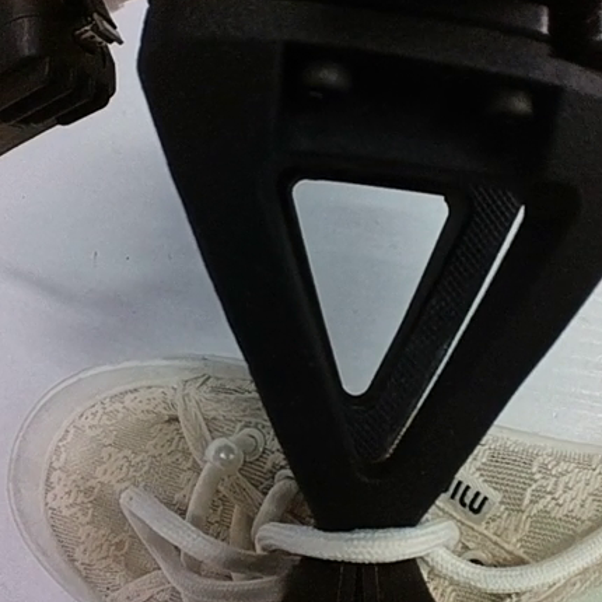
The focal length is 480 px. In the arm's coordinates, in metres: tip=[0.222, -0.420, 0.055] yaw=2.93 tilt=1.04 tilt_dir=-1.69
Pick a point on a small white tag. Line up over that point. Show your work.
Small white tag: at (469, 499)
Spot straight below the gripper: (364, 508)
Offset right in the picture: about 0.022 m
Offset up in the picture: about 0.001 m
Picture right, in the arm's axes = (cos(yaw), sin(yaw)) = (cos(2.93), sin(2.93)) = (-0.978, 0.210)
Picture up, in the arm's axes = (-sin(yaw), cos(yaw)) = (-0.210, -0.978)
Move = offset right * picture right + offset up * picture up = 0.022 * (-0.978, 0.210) + 0.001 * (-0.210, -0.978) = (-0.022, 0.004) m
Goal = tip + move = (0.222, -0.420) + (-0.022, 0.004) = (0.200, -0.416) m
Distance to move = sqrt((-0.022)^2 + 0.004^2) = 0.022 m
Lined up before moving (within 0.02 m)? 0.022 >= 0.02, so no
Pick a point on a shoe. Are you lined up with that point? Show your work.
Shoe: at (535, 535)
Spot straight below the gripper: (364, 508)
Offset right in the picture: about 0.034 m
Offset up in the picture: about -0.008 m
Picture right, in the arm's axes = (cos(yaw), sin(yaw)) = (cos(2.93), sin(2.93)) = (-0.978, 0.210)
Picture up, in the arm's axes = (-sin(yaw), cos(yaw)) = (-0.210, -0.978)
Move = offset right * picture right + offset up * picture up = 0.034 * (-0.978, 0.210) + (-0.008) * (-0.210, -0.978) = (-0.032, 0.015) m
Goal = tip + move = (0.222, -0.420) + (-0.032, 0.015) = (0.190, -0.405) m
Distance to move = sqrt((-0.032)^2 + 0.015^2) = 0.035 m
Lined up (within 0.02 m)? 0.035 >= 0.02, so no
